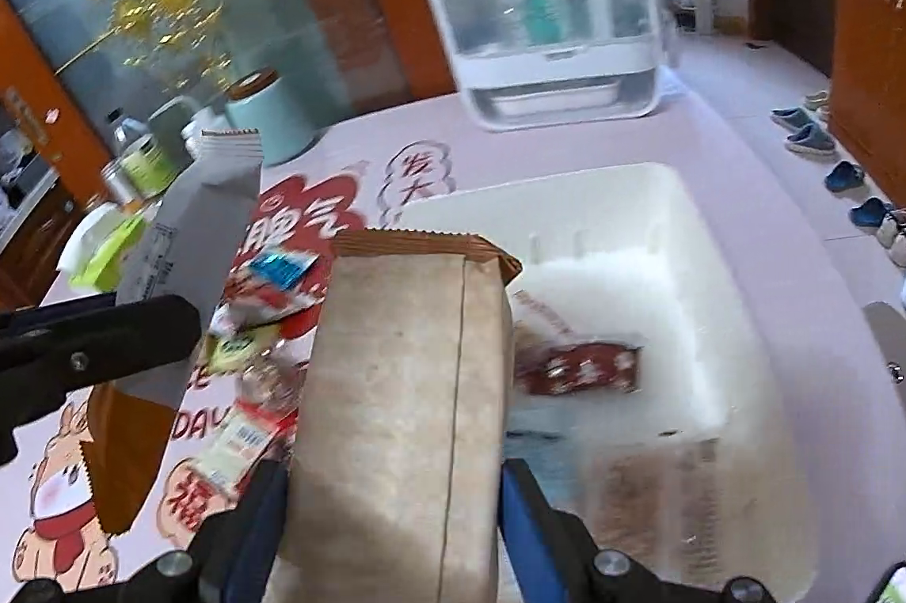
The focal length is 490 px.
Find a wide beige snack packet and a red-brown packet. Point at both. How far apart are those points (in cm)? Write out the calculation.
Wide beige snack packet: pixel (406, 432), depth ≈ 11.8 cm
Red-brown packet: pixel (580, 365), depth ≈ 32.0 cm
Offset in the image plane ≈ 12.9 cm
Depth offset = 32.0 - 11.8 = 20.2 cm
Total distance = √(offset in the image plane² + depth offset²) = √(12.9² + 20.2²) = 24.0 cm
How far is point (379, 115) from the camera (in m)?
0.695
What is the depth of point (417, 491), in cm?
11.0
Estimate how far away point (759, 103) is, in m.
1.524
